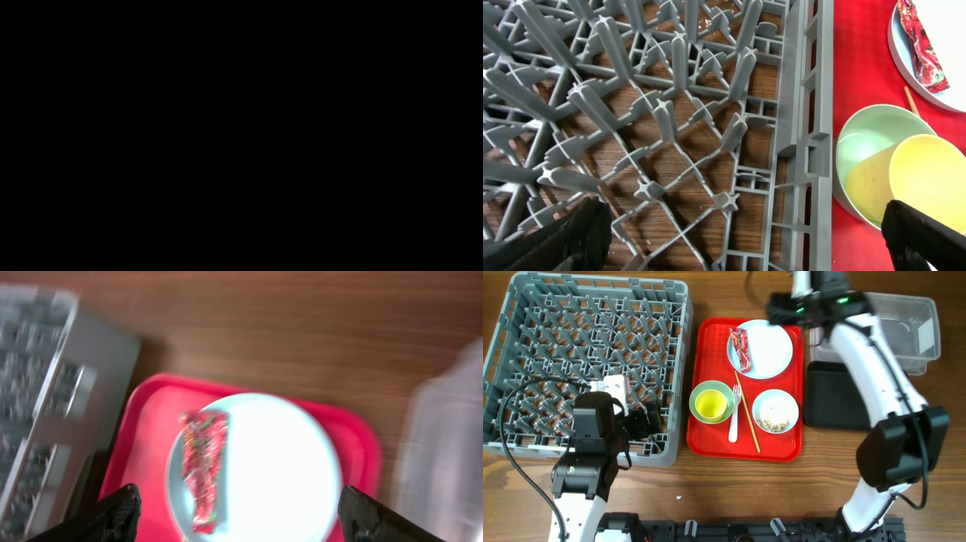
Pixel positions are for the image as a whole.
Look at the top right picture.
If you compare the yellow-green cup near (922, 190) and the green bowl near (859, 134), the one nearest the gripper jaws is the yellow-green cup.
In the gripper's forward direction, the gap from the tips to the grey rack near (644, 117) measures 16.9 cm.
